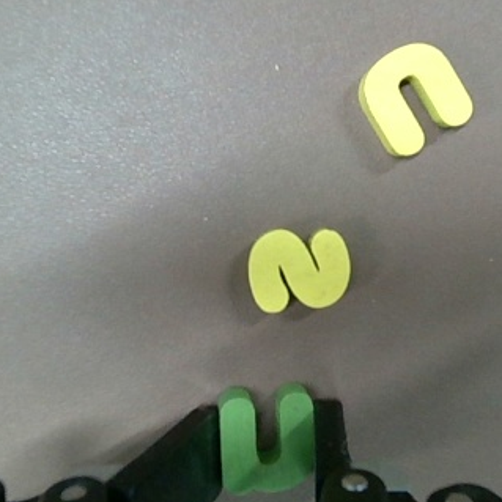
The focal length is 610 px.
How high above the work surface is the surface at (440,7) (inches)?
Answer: 0.0 inches
